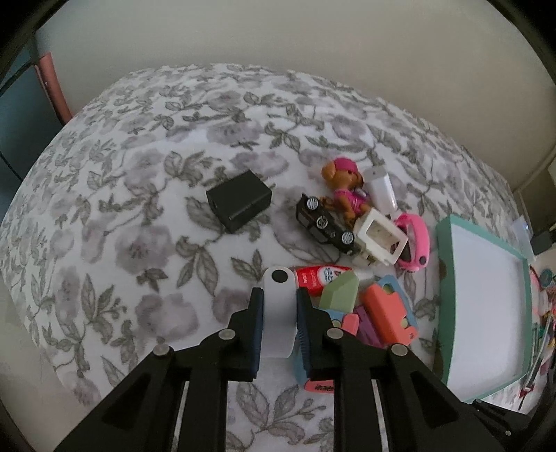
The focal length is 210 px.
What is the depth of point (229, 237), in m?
0.202
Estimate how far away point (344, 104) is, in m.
0.324
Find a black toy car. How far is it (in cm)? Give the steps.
Location: (323, 223)
Opposite edges: (299, 201), (353, 254)
Size in pixels = √((353 − 299)² + (254 − 201)²) = 76 px
Physical size ≈ 6.8 cm
Distance from the camera = focal length × physical size ÷ size in pixels = 210 × 6.8 ÷ 76 = 18.8 cm
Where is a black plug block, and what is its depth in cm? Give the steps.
Location: (240, 202)
Opposite edges: (215, 215), (261, 181)
Size in pixels = √((261 − 215)² + (215 − 181)²) = 57 px
Physical size ≈ 5.5 cm
Distance from the camera = focal length × physical size ÷ size in pixels = 210 × 5.5 ÷ 57 = 20.3 cm
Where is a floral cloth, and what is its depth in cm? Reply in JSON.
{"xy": [139, 243], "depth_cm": 19.1}
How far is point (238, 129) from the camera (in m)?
0.259
